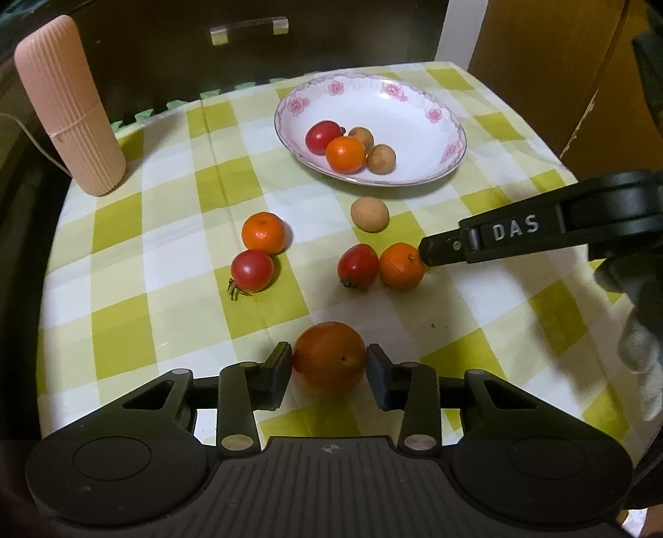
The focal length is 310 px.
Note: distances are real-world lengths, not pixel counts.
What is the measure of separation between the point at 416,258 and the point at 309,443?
0.165 meters

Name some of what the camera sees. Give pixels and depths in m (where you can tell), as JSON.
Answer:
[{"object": "pink ribbed cylinder", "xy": [68, 108]}, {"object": "loose longan", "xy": [368, 214], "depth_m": 0.228}, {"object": "metal handle", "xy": [248, 29], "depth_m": 0.258}, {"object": "flowered white plate", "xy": [414, 103], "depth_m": 0.297}, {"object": "large orange-red tomato", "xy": [329, 358], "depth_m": 0.136}, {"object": "cardboard box", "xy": [551, 74], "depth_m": 0.505}]

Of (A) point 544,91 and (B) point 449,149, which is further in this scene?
(A) point 544,91

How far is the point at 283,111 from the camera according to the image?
263 millimetres

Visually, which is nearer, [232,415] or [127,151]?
[232,415]

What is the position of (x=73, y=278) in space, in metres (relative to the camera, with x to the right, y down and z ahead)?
(-0.223, -0.001, 0.202)

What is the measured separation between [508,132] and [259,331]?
37.4cm

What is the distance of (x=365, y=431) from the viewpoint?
17.4cm

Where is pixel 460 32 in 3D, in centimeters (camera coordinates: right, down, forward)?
(39.8, -75.9, 65.7)

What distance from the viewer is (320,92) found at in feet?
0.964

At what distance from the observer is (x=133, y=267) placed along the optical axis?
0.213 metres

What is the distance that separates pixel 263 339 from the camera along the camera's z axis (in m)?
0.197

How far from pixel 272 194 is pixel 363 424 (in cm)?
19.2

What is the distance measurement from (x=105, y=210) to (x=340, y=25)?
350mm

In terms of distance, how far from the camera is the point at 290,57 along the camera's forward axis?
32.2 centimetres

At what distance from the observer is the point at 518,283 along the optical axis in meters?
0.228

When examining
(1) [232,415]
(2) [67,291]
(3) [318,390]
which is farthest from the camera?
(2) [67,291]

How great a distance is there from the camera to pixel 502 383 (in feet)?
0.273
